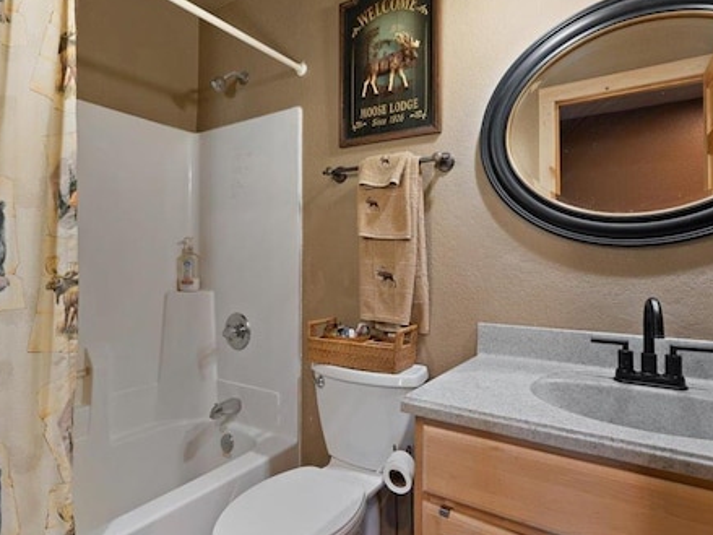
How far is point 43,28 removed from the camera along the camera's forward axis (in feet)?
3.66

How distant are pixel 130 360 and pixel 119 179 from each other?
817mm

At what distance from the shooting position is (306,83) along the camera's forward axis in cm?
186

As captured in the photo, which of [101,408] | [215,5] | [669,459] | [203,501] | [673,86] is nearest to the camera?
[669,459]

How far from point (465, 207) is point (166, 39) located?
1761 millimetres

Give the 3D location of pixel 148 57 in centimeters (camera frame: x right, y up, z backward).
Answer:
(-99, 100, -211)

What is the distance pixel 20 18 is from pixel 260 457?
5.08ft

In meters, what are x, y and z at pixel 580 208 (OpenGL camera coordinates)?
(0.67, 0.17, -1.26)

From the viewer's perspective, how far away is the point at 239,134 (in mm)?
2057

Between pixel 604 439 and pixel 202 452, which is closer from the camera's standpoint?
pixel 604 439

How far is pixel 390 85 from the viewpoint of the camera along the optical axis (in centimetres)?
161

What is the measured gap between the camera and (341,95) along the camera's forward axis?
5.70 ft

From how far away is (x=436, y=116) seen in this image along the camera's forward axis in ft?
4.96

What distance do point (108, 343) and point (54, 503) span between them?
36.5 inches

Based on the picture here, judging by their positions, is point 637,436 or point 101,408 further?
point 101,408

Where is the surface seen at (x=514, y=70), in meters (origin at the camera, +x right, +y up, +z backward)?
(0.50, 0.62, -1.36)

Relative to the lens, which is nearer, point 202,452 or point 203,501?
point 203,501

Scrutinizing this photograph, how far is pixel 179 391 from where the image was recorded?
2.06m

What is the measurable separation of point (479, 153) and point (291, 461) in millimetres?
1413

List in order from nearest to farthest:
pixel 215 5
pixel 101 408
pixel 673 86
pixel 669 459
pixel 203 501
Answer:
pixel 669 459, pixel 673 86, pixel 203 501, pixel 101 408, pixel 215 5

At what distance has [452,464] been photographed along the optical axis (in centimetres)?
90

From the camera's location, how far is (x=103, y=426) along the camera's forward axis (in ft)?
5.93

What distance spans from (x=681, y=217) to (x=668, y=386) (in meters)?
0.45
